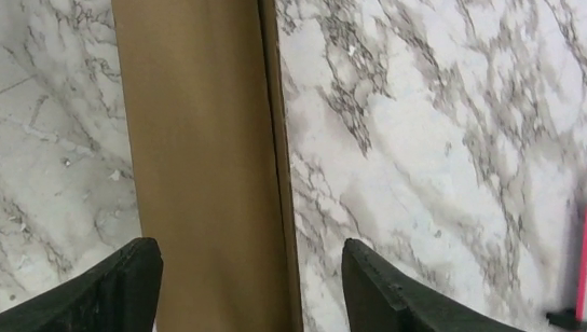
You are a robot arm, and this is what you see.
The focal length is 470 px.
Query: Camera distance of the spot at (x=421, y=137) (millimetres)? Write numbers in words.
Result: four hundred thirty-three millimetres
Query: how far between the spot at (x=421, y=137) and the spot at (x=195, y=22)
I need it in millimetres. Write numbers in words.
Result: two hundred eighty-eight millimetres
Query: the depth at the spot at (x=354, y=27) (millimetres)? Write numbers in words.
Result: four hundred twelve millimetres
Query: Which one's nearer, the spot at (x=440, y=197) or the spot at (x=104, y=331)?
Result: the spot at (x=104, y=331)
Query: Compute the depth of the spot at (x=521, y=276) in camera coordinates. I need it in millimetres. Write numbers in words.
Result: four hundred sixty-nine millimetres
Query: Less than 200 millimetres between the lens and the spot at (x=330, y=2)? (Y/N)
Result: N
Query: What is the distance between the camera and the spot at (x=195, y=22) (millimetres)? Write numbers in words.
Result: one hundred ninety-three millimetres
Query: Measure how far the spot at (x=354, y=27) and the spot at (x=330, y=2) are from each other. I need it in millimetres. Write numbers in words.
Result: twenty-nine millimetres
